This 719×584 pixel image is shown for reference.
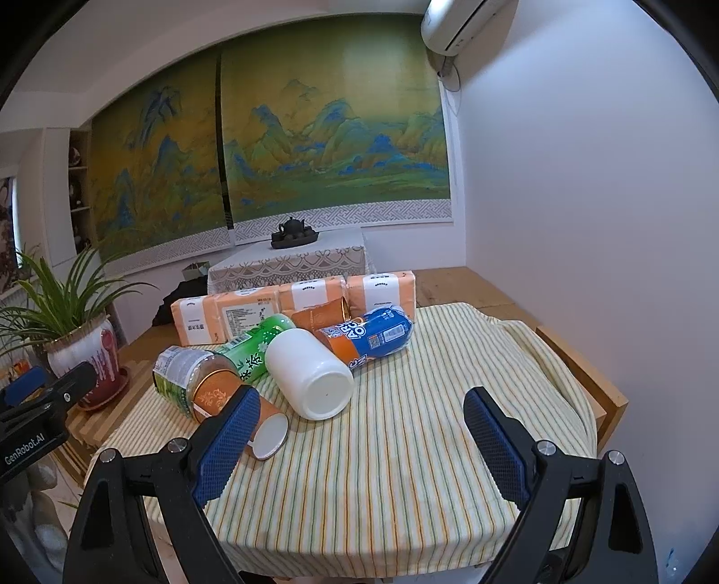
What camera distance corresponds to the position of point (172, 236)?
166.7 centimetres

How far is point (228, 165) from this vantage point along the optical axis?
1.524 metres

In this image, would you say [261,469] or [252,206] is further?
[252,206]

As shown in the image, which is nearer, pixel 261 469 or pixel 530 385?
pixel 261 469

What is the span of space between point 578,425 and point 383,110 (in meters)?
1.851

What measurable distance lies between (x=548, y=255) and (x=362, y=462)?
1072 mm

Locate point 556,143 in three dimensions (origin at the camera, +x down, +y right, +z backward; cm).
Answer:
(-61.3, 71.4, -67.8)

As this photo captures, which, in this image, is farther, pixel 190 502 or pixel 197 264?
pixel 197 264

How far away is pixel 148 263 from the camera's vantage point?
1.732m

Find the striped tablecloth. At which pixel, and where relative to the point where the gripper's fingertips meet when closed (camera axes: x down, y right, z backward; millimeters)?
[405,472], offset (105, 38, -82)

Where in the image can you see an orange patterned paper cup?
[220, 398]

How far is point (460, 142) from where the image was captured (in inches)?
59.10

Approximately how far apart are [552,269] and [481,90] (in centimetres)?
104.5

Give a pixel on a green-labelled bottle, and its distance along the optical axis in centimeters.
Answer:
(180,373), 24.3 centimeters

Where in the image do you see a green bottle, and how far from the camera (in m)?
(254, 348), 0.342 m

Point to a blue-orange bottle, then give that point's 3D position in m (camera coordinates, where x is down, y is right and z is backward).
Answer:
[373,335], at (0.031, 0.017, -0.347)

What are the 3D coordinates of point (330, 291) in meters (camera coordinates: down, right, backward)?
(-0.031, -0.049, -0.449)

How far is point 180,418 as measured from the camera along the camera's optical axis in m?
0.282

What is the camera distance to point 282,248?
4.199ft

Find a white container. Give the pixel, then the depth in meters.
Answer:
[310,373], 0.255 meters

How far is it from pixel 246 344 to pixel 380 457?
0.221 metres

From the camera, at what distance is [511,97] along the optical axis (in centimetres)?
82.3

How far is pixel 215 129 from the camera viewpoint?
1.385 m
